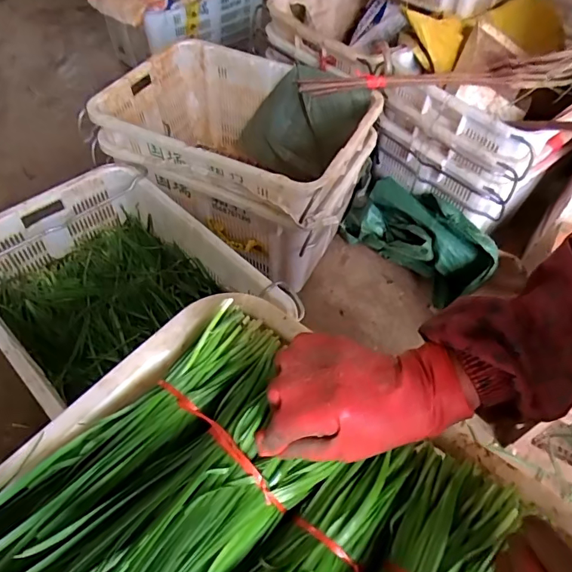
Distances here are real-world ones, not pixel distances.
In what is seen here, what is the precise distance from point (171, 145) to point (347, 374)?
894mm

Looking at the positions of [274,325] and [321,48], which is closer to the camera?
[274,325]

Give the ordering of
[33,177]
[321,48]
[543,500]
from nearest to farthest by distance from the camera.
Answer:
[543,500]
[321,48]
[33,177]

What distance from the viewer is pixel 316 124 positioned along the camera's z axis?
1.321 meters

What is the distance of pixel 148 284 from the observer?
1059mm

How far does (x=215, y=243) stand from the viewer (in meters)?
0.974

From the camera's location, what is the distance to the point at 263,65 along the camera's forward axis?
4.206 feet

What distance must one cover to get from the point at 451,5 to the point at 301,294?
919mm

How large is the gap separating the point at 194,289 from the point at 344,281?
20.14 inches

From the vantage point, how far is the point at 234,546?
12.98 inches

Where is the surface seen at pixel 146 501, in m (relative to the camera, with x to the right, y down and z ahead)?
(-0.100, 0.155, 0.329)

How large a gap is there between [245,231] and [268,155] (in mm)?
317

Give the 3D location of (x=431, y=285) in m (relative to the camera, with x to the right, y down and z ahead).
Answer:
(0.437, -0.001, 1.372)

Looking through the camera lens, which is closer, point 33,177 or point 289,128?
point 289,128

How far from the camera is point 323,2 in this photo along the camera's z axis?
4.880ft

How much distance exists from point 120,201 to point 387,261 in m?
0.803

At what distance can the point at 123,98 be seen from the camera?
3.973 ft

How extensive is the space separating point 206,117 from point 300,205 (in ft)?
1.940

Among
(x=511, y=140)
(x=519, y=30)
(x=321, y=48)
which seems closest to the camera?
(x=511, y=140)

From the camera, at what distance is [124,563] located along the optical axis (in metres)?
0.306

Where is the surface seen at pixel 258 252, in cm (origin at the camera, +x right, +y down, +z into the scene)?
(-7.4, -8.8, 121.3)

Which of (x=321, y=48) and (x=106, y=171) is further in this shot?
(x=321, y=48)

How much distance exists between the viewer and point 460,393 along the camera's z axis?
31.4cm
